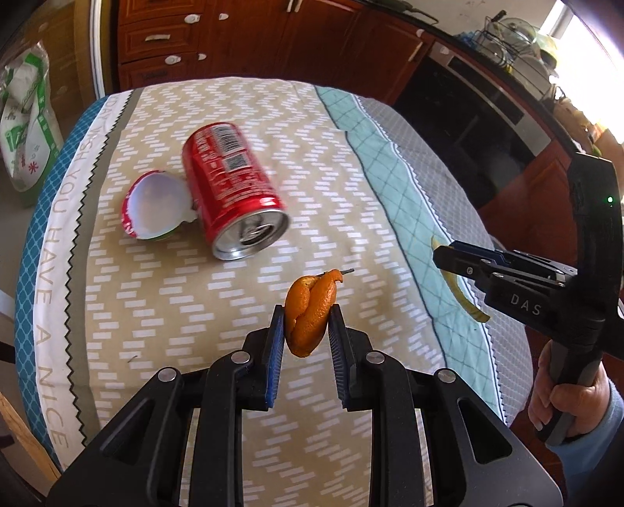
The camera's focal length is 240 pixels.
**Question:** Which is nearer to us in this shot, the spot at pixel (278, 60) or the spot at pixel (321, 110)?
**Answer:** The spot at pixel (321, 110).

**Question:** The spot at pixel (295, 363) — depth (centimetres)?
**Answer:** 14.6 centimetres.

**Question:** Tell me how far it is between the patterned tablecloth seen at (242, 296) and the spot at pixel (295, 401). (in centimetres)
**Answer:** 7.8 centimetres.

**Question:** Any idea how far the spot at pixel (278, 60) is from the spot at pixel (483, 238) (centimetres)?
**Answer:** 127.1 centimetres.

